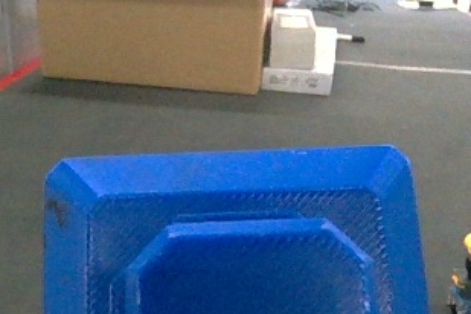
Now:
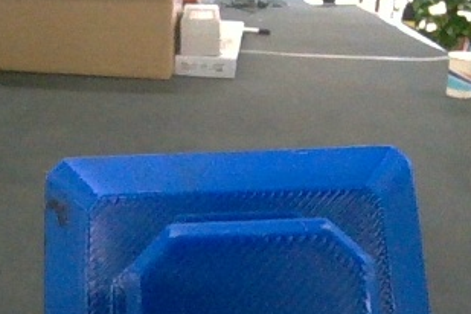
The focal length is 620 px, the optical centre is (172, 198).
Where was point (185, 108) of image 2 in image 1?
[275, 131]
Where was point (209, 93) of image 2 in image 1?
[301, 113]
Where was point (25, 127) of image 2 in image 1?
[93, 149]
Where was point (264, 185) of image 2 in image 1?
moved
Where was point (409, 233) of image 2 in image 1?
on the gripper
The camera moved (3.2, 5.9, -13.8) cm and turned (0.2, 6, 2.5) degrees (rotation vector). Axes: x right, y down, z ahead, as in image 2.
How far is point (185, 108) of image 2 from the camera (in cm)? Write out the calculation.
In image 1: (275, 131)
Lens distortion: small
With the camera's turn undone = (275, 131) rotated by (-0.2, -6, -2.5) degrees = (206, 131)
Shift in y = 131 − 108 = 23 px
Pixels from centre = 131 − 198 = -67 px
Depth = (focal length × move down − pixels from centre × move ahead) / shift = (620 × 5.9 − (-67) × (-13.8)) / 23 = (3658 − 924.6) / 23 = 2733.4 / 23 = 118.8 cm
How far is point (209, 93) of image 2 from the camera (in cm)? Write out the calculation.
In image 1: (301, 113)
Lens distortion: small
With the camera's turn undone = (301, 113) rotated by (-0.2, -6, -2.5) degrees = (231, 112)
Shift in x = 231 − 209 = 22 px
Pixels from centre = 231 − 172 = 59 px
Depth = (focal length × move right − pixels from centre × move ahead) / shift = (620 × 3.2 − 59 × (-13.8)) / 22 = (1984 − (-814.2)) / 22 = 2798.2 / 22 = 127.2 cm
